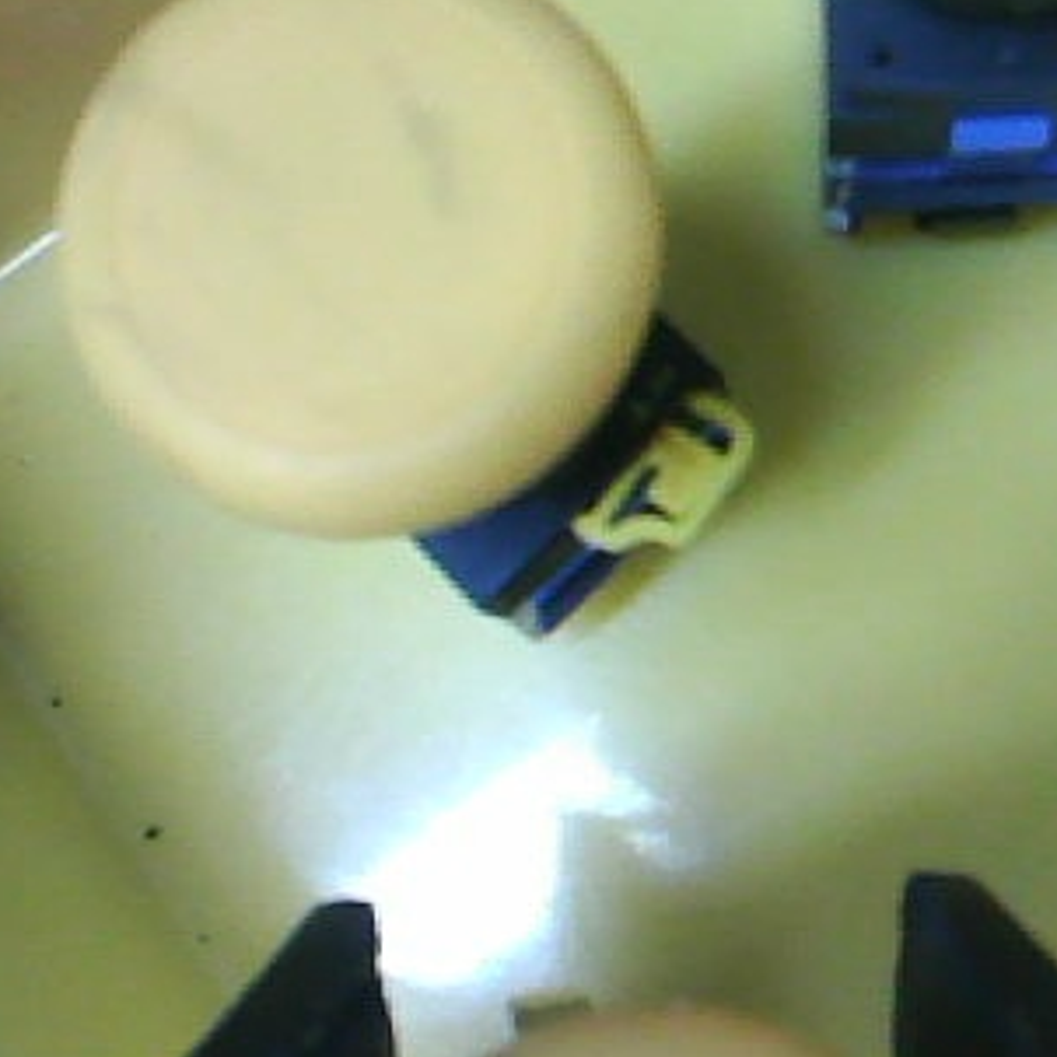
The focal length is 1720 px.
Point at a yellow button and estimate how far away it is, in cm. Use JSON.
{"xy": [365, 218], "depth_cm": 10.7}
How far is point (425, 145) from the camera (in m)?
0.107
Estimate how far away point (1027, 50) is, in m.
0.140
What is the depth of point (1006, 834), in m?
0.170
